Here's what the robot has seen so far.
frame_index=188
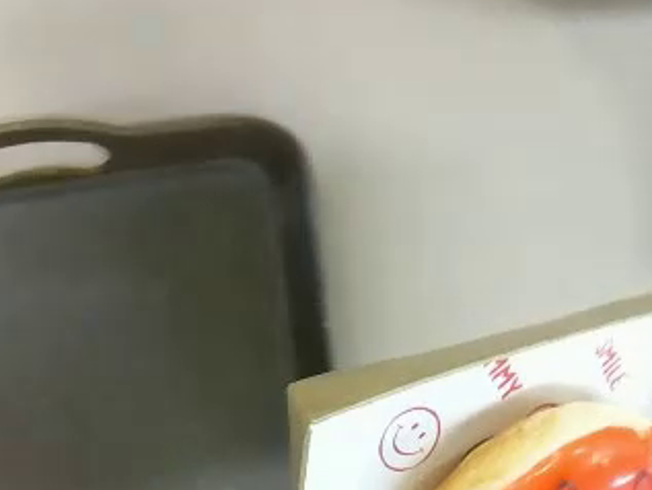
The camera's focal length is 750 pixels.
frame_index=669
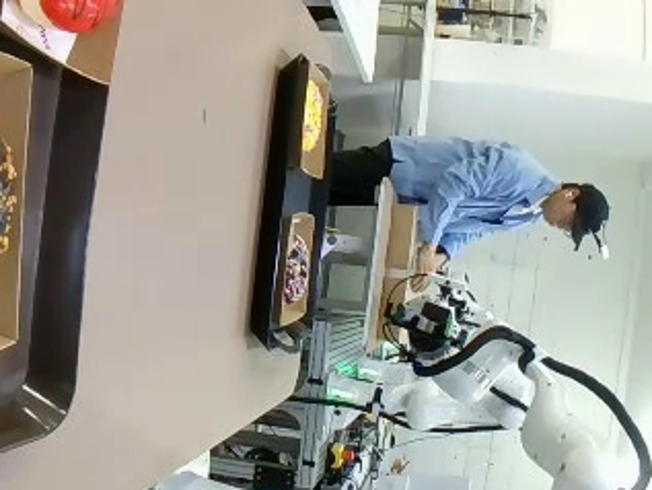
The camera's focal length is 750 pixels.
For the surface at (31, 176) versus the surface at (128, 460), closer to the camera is the surface at (31, 176).
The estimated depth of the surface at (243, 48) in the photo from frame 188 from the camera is 15.4 inches.
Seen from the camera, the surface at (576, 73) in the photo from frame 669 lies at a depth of 181.8 inches.
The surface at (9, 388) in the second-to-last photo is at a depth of 15.1 inches.
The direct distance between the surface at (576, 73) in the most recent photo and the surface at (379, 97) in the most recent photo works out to 54.1 inches.
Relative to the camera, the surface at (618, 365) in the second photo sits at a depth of 197.2 inches.
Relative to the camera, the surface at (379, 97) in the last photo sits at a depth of 170.3 inches.
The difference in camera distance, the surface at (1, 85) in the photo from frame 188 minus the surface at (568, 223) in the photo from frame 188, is -2.5 inches.
